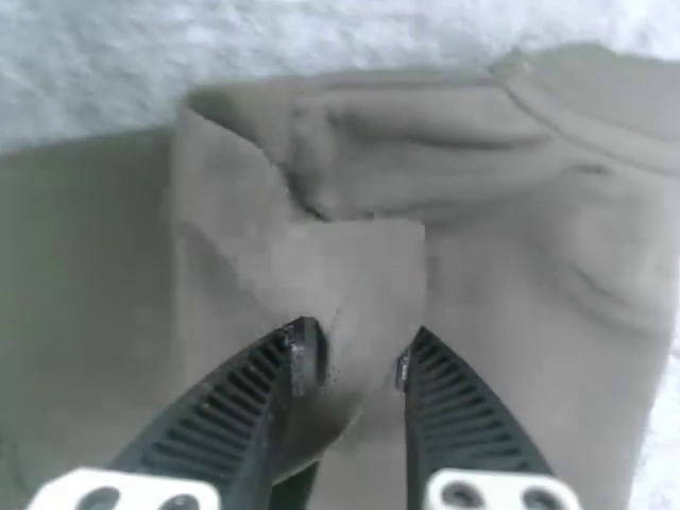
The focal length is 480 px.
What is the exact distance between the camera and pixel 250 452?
0.278ft

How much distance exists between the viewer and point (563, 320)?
0.148 m

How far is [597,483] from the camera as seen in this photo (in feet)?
0.533

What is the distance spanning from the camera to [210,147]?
11.8cm

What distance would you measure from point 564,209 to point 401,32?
6.8 cm

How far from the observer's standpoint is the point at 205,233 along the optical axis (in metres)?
0.122

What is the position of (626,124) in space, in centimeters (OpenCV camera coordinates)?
(7.7, -3.7, 13.5)

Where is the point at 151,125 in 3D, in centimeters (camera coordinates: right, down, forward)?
(-4.9, -3.2, 11.8)

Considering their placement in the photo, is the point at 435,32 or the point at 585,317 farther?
the point at 585,317

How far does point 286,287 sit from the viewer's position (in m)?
0.129

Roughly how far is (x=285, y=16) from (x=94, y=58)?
4.7 centimetres

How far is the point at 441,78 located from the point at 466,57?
0.035 ft

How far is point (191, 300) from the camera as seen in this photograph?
0.410 feet

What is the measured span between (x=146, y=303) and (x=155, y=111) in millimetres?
48

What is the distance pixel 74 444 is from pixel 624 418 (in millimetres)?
169

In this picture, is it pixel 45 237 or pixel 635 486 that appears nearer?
pixel 45 237

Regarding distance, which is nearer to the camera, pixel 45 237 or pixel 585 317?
pixel 45 237

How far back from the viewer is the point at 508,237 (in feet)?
0.457

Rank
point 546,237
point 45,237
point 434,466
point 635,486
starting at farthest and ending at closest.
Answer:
point 635,486 > point 546,237 > point 45,237 > point 434,466

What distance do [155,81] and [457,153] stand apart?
79 millimetres

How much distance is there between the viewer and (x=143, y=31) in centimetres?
11.5

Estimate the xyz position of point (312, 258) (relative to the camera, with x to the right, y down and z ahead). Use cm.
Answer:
(-1.0, 0.1, 12.9)

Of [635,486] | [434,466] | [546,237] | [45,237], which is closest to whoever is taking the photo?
[434,466]
